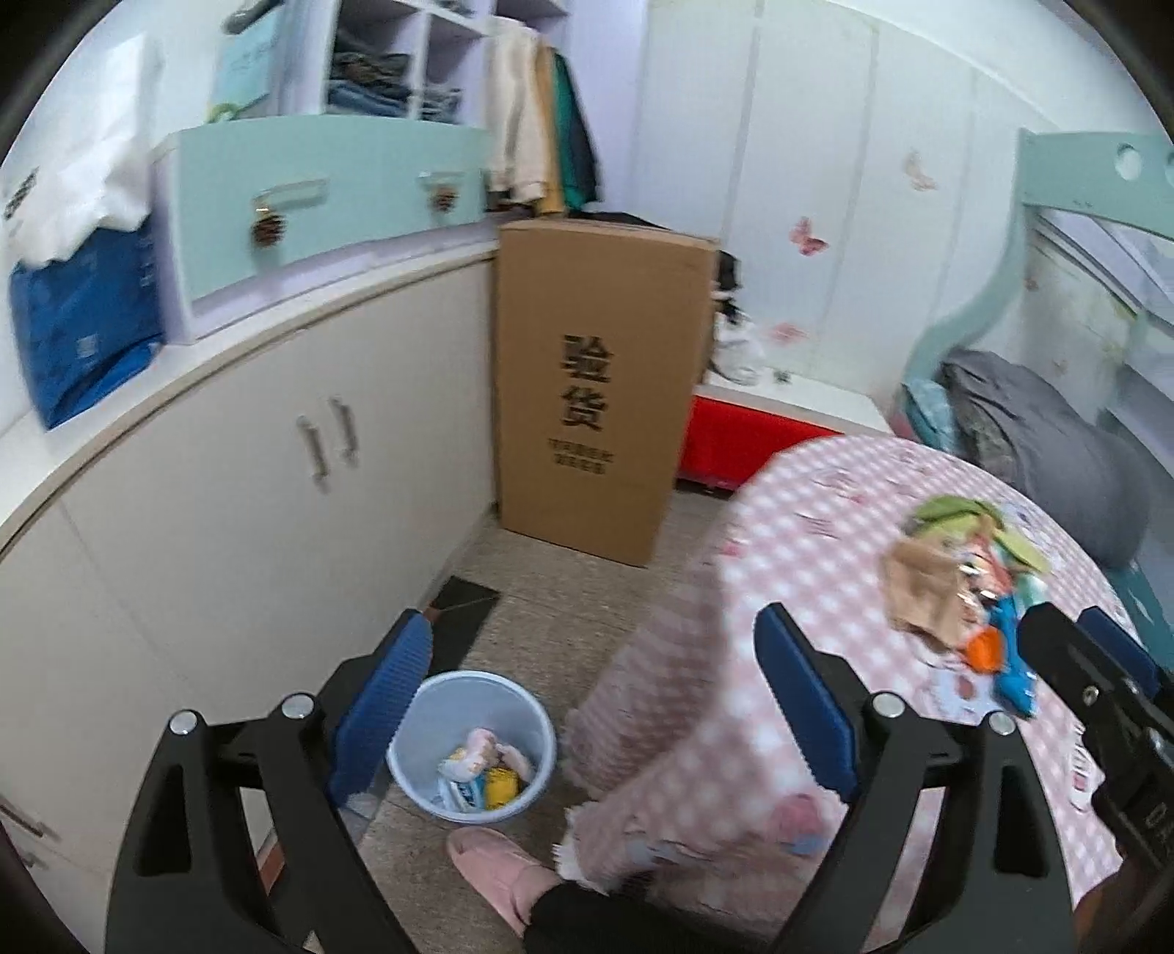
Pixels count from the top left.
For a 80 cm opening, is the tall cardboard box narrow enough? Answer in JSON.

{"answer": true}

